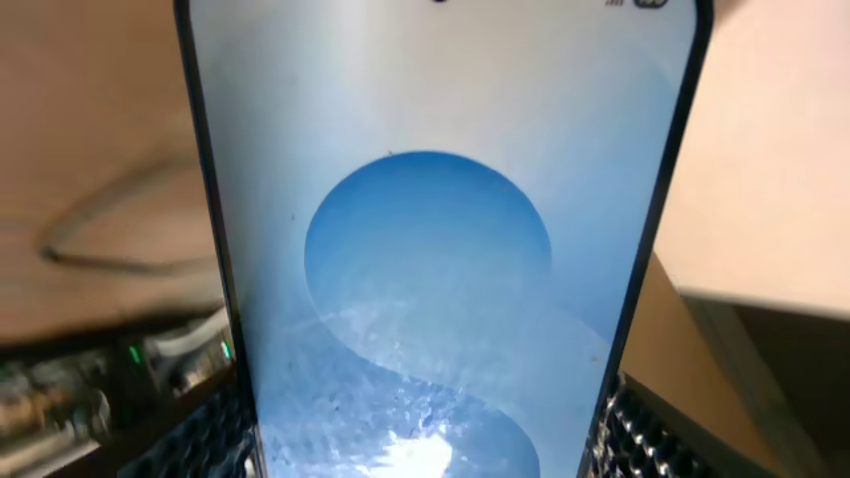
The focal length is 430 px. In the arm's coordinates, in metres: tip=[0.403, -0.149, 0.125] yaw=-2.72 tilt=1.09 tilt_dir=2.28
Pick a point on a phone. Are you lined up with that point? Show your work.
Phone: pixel (441, 137)
Going straight down, the gripper lands at: (424, 391)
Error right in the picture ≈ 0.026 m
Error up in the picture ≈ 0.028 m
Picture right, in the arm's axes = (cos(yaw), sin(yaw)) = (cos(-2.72), sin(-2.72)) = (-0.912, -0.409)
Picture up, in the arm's axes = (-sin(yaw), cos(yaw)) = (0.409, -0.912)
Move = error right × picture right + error up × picture up = 0.026 × (-0.912, -0.409) + 0.028 × (0.409, -0.912) = (-0.012, -0.036) m
Goal = tip + move = (0.403, -0.149) + (-0.012, -0.036) = (0.391, -0.185) m
Length of the move = √((-0.012)² + (-0.036)²) = 0.038 m
Lined up (within 0.02 m)? 0.038 ≥ 0.02, so no
